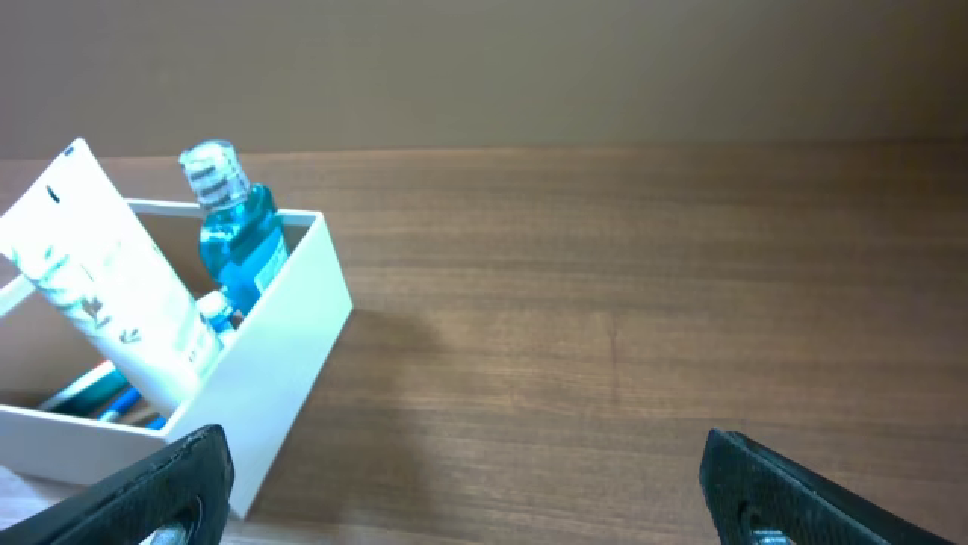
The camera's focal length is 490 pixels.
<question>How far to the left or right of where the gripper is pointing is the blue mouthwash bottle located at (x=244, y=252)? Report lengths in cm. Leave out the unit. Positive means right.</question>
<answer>-15.2</answer>
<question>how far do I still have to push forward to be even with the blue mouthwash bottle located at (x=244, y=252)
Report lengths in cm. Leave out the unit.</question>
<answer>21.7</answer>
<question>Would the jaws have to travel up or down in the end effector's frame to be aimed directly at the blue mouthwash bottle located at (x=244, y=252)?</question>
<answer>down</answer>
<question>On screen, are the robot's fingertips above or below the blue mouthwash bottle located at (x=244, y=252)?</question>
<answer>below</answer>
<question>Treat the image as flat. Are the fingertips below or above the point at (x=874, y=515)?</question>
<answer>above</answer>
